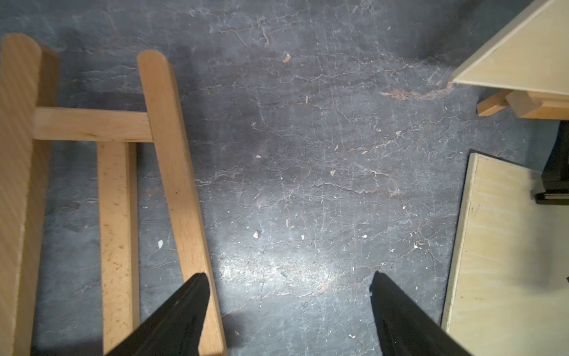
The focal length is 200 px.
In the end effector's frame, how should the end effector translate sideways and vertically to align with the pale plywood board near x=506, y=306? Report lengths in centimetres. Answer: right by 29.2 cm; down by 17.9 cm
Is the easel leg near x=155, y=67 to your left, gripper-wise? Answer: yes
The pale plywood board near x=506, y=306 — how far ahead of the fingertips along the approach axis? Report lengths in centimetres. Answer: approx. 9.8 cm
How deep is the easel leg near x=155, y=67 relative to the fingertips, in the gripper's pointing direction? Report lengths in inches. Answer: approx. 3.2 in
